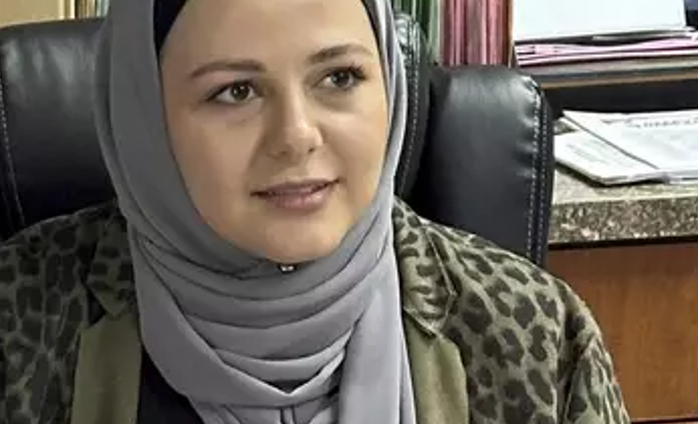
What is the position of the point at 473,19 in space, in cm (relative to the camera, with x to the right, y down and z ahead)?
(14, -22, 250)

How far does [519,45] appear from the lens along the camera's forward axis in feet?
8.63

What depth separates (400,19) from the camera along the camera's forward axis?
1.93m

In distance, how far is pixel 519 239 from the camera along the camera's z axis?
6.28 feet

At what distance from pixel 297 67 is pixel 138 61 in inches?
5.2

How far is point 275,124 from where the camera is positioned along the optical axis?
5.18 feet

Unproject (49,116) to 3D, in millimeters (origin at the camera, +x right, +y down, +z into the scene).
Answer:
(-255, -82, 1841)

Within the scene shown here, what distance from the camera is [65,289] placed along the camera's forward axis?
1.68 m

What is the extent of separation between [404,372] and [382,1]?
0.29 metres

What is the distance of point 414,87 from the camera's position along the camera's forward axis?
1.91 metres

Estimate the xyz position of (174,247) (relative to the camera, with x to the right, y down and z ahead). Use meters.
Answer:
(-0.13, 0.03, 1.65)

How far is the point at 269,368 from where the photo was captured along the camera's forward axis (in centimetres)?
164

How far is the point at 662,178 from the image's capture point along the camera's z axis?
2399 millimetres

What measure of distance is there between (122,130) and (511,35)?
3.13ft

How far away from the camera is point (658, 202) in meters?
2.35

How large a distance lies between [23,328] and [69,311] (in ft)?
0.12

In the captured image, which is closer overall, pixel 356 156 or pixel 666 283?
pixel 356 156

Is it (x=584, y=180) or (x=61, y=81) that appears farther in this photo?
(x=584, y=180)

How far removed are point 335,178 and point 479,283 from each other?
7.0 inches

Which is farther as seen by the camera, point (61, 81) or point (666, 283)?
point (666, 283)
